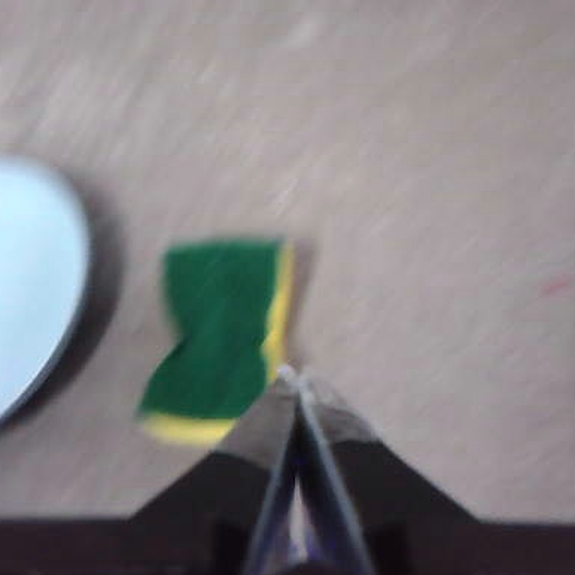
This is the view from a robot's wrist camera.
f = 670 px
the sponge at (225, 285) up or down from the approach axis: down
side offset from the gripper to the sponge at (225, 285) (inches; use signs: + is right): -1.4
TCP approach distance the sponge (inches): 7.7
